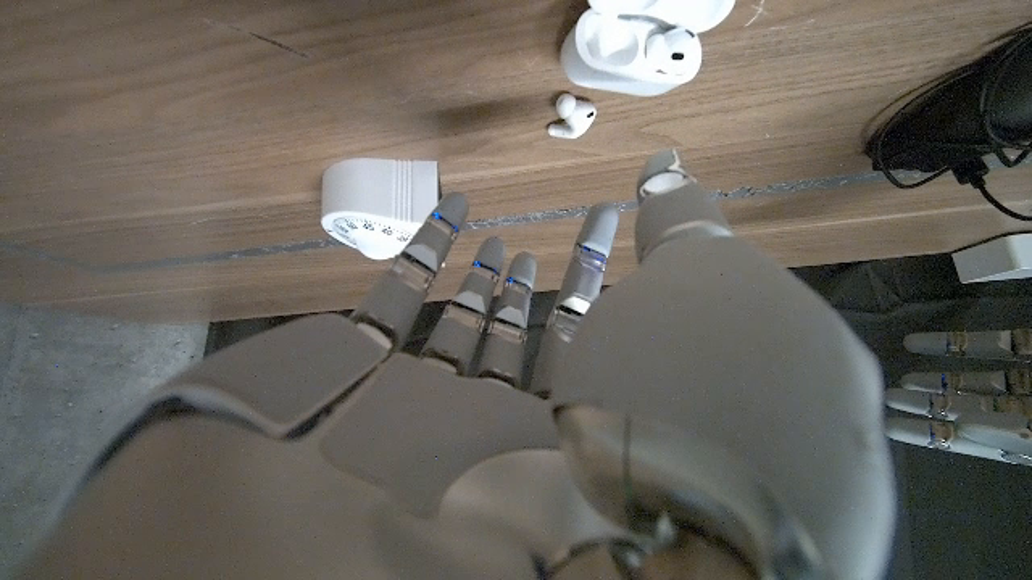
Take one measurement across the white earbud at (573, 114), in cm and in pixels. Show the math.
Actual span: about 2.2 cm
Opposite edges: (567, 137), (578, 100)
Span in pixels = sqrt((578 - 567)^2 + (137 - 100)^2) = 39 px
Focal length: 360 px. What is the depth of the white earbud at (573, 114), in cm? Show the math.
Depth = focal length * actual span / span in pixels = 360 * 2.2 / 39 = 20.3 cm
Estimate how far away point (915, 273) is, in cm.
57.9
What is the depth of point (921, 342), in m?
0.289
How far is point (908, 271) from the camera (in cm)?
58.0
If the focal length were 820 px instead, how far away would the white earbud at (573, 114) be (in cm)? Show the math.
Depth = focal length * actual span / span in pixels = 820 * 2.2 / 39 = 46.3 cm
